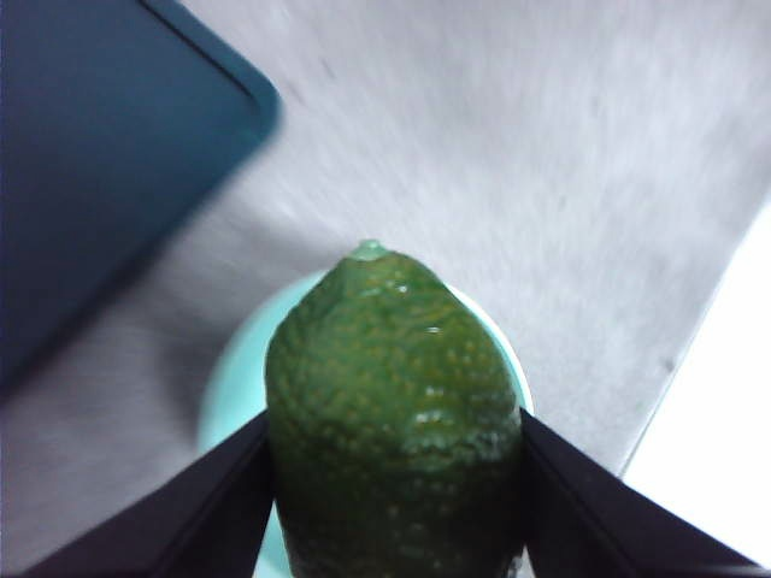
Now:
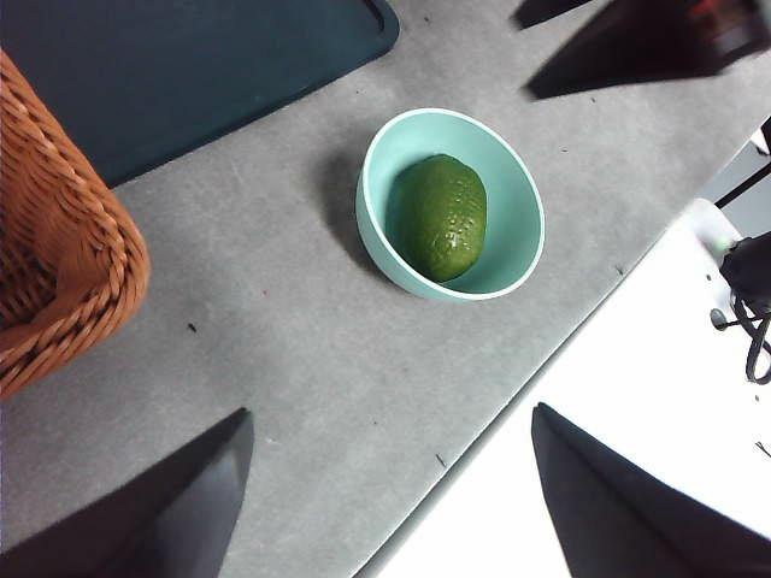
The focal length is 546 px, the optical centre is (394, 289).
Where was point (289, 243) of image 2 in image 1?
hidden
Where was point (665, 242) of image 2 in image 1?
[728, 294]
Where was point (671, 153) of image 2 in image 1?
[721, 149]
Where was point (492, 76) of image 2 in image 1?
[437, 123]
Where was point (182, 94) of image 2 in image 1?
out of view
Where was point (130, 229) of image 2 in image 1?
out of view
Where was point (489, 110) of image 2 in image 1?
[440, 179]
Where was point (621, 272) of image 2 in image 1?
[668, 369]
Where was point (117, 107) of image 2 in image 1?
out of view
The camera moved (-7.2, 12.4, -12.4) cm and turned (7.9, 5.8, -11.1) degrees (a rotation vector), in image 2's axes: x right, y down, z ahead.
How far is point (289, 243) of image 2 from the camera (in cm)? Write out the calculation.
Same point in image 1: hidden, so can't triangulate
Estimated depth ≈ 32.1 cm
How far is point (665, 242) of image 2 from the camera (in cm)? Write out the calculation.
Same point in image 1: (728, 294)
Lens distortion: small
Corrected for the turn = (728, 294) rotated by (-7.9, -5.8, 11.1) degrees = (648, 424)
Parallax in y = 424 - 242 = 182 px
Pixels from centre = 424 - 289 = 135 px
Depth = (focal length * move down - pixels from centre * move ahead) / parallax = (546 * 12.4 - 135 * (-12.4)) / 182 = (6770.4 - (-1674)) / 182 = 8444.4 / 182 = 46.4 cm
